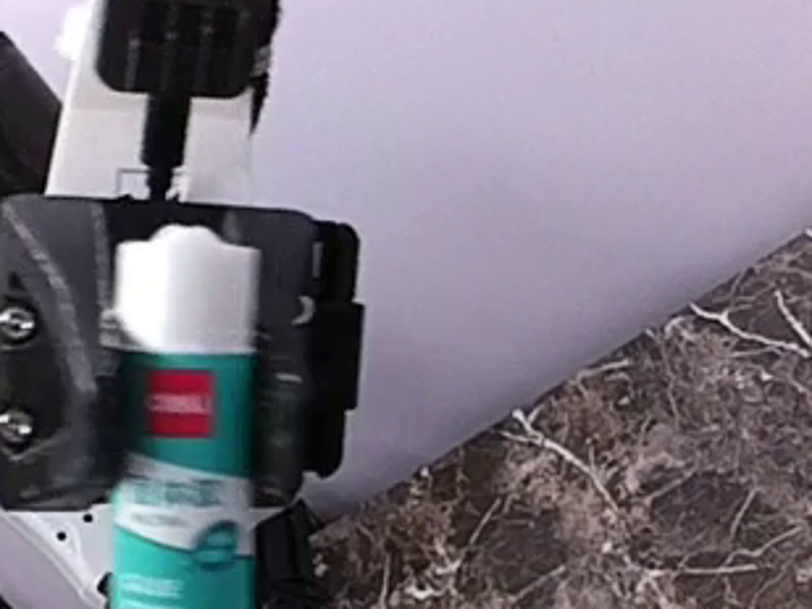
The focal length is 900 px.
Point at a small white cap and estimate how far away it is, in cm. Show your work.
Position in the image: (182, 282)
Edge pixels: (116, 290), (256, 290)
Apparent span = 256 - 116 = 140 px
Actual span ≈ 2.1 cm
Distance = focal length · actual span / apparent span = 900 · 2.1 / 140 = 13.5 cm
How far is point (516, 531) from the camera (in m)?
0.586
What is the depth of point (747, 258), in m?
0.711
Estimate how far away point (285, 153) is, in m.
0.602
